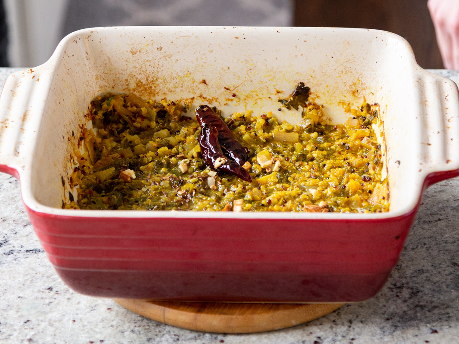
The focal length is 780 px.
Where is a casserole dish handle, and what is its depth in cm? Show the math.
Pixel: (440, 129)
Edges: (437, 75), (443, 178)
Size in the image = √((443 - 437)² + (178 - 75)²) = 103 px
Actual size ≈ 5.8 cm
Depth = focal length × actual size / size in the image = 780 × 5.8 / 103 = 43.9 cm
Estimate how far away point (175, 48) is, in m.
0.547
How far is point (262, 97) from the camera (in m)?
0.564
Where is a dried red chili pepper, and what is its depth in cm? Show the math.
Pixel: (223, 134)
Edges: (199, 106), (245, 161)
Size in the image = √((245 - 199)² + (161 - 106)²) = 72 px
Actual size ≈ 4.9 cm
Depth = focal length × actual size / size in the image = 780 × 4.9 / 72 = 53.1 cm
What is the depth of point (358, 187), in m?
0.494
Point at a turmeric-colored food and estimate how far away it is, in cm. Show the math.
Pixel: (185, 181)
Edges: (77, 158), (382, 165)
Size in the image = √((382 - 77)² + (165 - 158)²) = 305 px
Actual size ≈ 20.4 cm
Depth = focal length × actual size / size in the image = 780 × 20.4 / 305 = 52.2 cm
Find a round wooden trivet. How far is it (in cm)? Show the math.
Pixel: (227, 315)
Edges: (116, 301), (340, 305)
Size in the image = √((340 - 116)² + (305 - 301)²) = 224 px
Actual size ≈ 12.8 cm
Depth = focal length × actual size / size in the image = 780 × 12.8 / 224 = 44.6 cm
